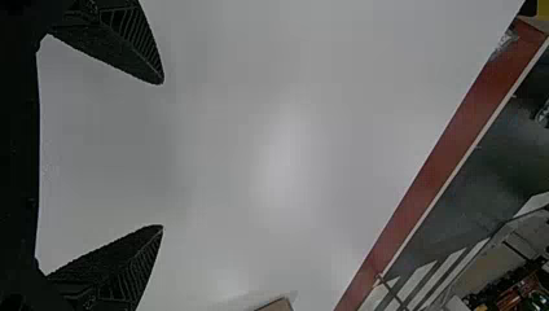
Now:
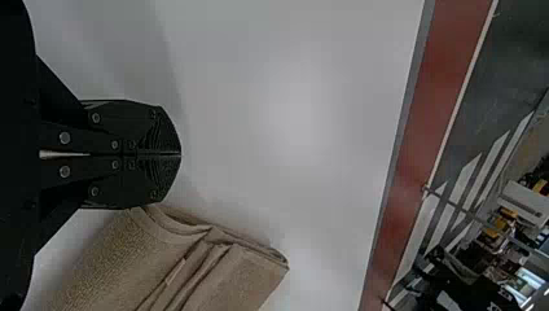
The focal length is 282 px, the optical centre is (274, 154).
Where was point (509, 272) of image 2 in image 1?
out of view
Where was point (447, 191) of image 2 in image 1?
[397, 286]
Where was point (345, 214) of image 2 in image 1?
[323, 281]
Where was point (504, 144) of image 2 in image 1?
[458, 259]
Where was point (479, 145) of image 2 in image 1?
[436, 253]
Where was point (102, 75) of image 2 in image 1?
[243, 154]
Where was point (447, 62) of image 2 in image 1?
[429, 171]
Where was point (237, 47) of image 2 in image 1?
[315, 155]
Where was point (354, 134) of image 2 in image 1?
[355, 223]
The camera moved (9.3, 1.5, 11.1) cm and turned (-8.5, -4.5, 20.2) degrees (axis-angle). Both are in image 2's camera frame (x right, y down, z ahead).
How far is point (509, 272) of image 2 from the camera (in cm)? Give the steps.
Same point in image 1: out of view, so can't triangulate
Depth by eye ≈ 747.5 cm
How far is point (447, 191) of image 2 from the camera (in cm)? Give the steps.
Same point in image 1: (397, 286)
Lens distortion: small
With the camera's turn undone = (397, 286) rotated by (8.5, 4.5, -20.2) degrees = (449, 190)
Disparity in x = 449 - 447 = 2 px, too small to triangulate
Depth by eye ≈ 397.4 cm
